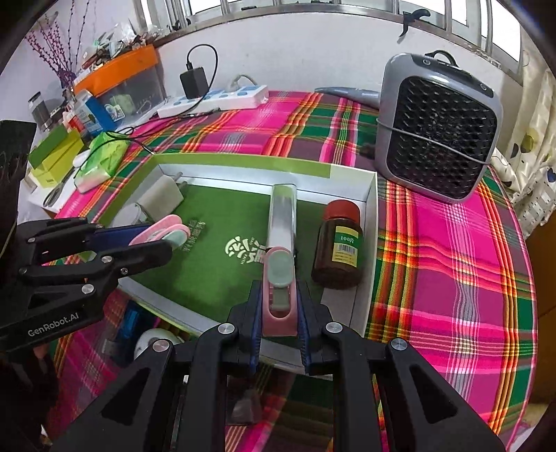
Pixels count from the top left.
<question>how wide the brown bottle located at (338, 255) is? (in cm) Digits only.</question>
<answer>2.8</answer>
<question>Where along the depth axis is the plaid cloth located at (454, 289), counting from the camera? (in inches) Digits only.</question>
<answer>4.8</answer>
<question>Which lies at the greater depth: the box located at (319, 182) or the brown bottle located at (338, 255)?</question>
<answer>box</answer>
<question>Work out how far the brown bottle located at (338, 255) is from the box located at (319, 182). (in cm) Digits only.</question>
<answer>8.1</answer>
